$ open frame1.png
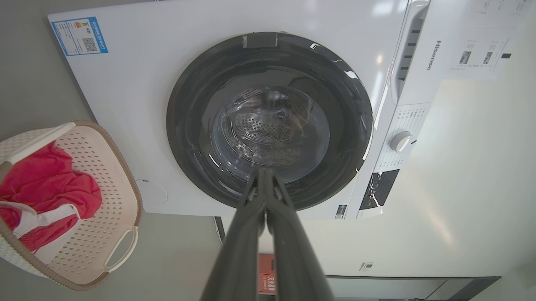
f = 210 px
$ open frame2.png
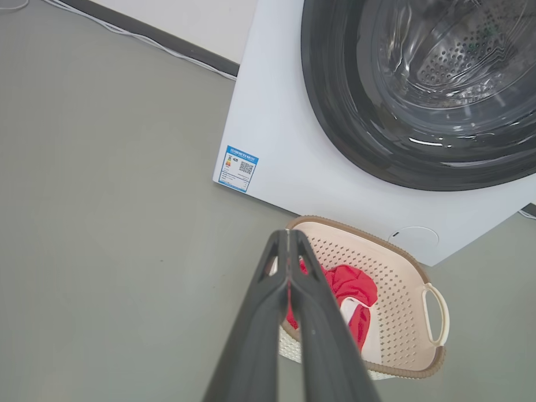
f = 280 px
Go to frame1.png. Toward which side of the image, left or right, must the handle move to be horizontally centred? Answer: right
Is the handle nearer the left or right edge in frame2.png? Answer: right
